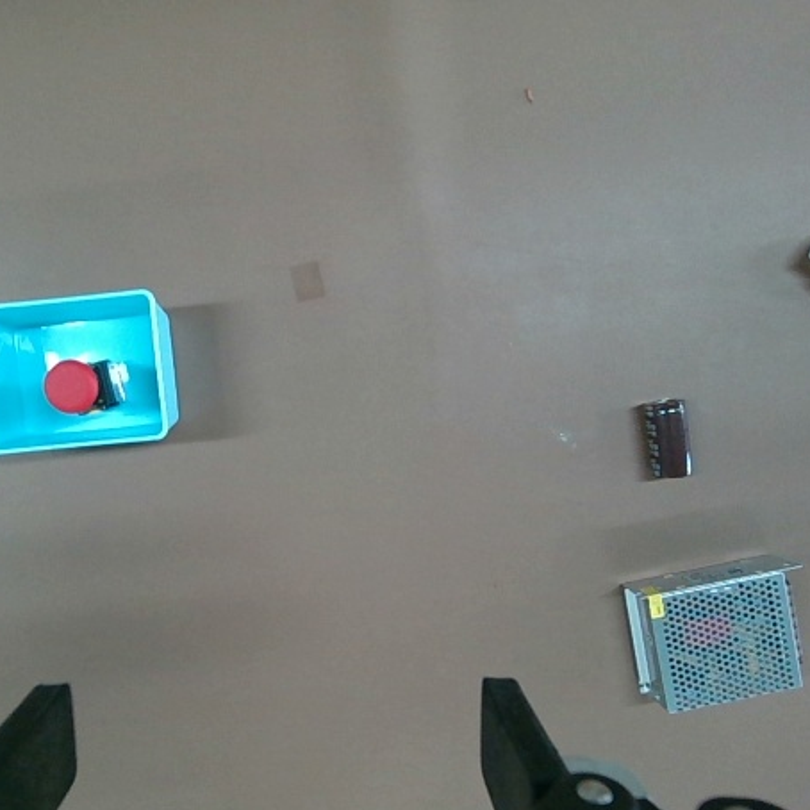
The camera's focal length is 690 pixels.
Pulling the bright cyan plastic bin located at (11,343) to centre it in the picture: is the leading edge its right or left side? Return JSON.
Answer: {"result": "right"}
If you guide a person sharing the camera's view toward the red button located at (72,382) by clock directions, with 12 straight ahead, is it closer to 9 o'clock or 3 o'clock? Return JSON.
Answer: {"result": "9 o'clock"}
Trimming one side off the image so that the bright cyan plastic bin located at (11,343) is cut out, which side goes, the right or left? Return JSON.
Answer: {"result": "left"}
